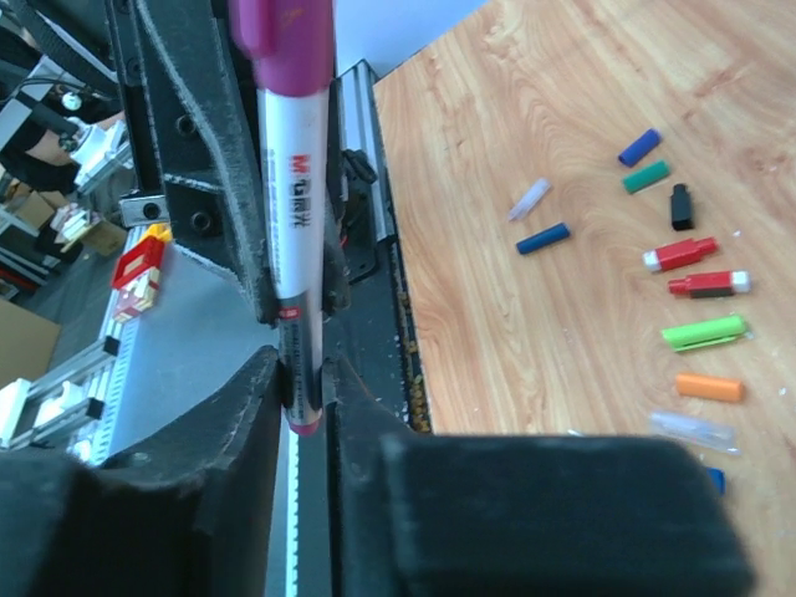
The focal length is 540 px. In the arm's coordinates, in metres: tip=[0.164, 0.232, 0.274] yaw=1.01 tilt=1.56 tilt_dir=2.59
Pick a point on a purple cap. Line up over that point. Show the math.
Purple cap: pixel (282, 27)
Spot straight below the gripper: (584, 548)
Gap right in the image ~ 0.056 m, after correcting for the viewing angle (in raw pixels, the point is left of the landing spot)
Gap up in the image ~ -0.001 m
Image right, in the arm's axes = (cos(yaw), sin(yaw)) = (cos(1.01), sin(1.01)) = (0.532, 0.847)
Image up, in the arm's axes = (-sin(yaw), cos(yaw)) = (-0.847, 0.532)
Move = gap right * image right + gap up * image up = 0.056 * (0.532, 0.847) + (-0.001) * (-0.847, 0.532) = (0.031, 0.047) m
Goal = tip + move = (0.164, 0.232) + (0.031, 0.047) = (0.195, 0.279) m
Length of the move = sqrt(0.031**2 + 0.047**2) = 0.056 m
Lined up already (within 0.02 m)? 0.056 >= 0.02, so no
